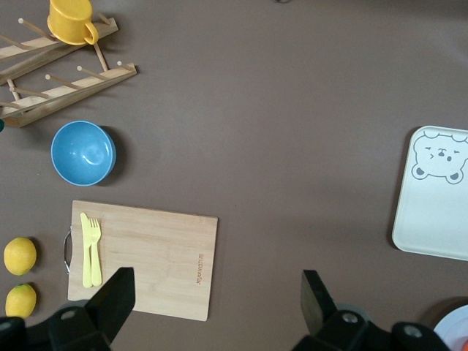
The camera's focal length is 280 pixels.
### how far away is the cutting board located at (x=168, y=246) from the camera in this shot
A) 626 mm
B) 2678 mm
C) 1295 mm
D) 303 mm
A) 626 mm

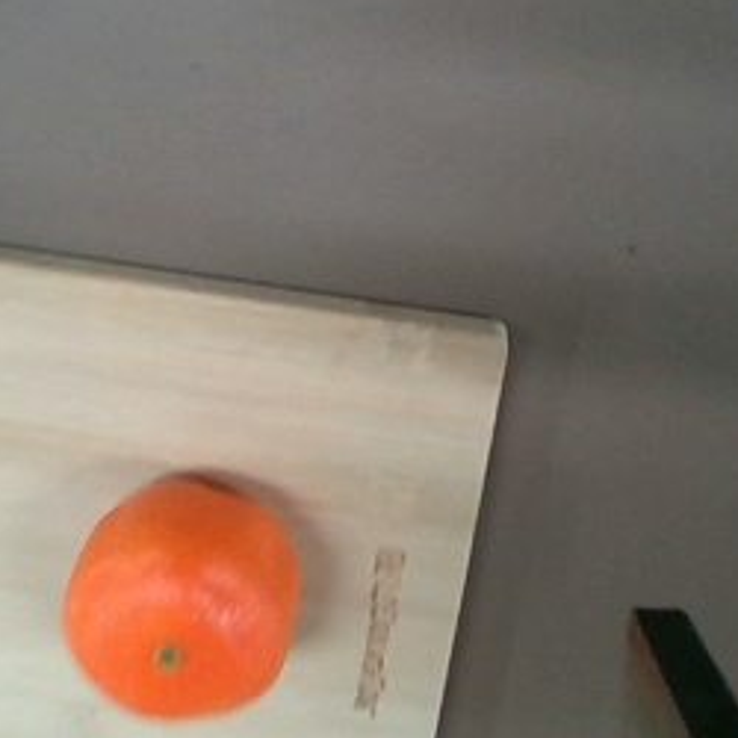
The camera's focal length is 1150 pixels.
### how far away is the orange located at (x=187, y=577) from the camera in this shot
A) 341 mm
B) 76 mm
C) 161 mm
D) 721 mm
A) 341 mm

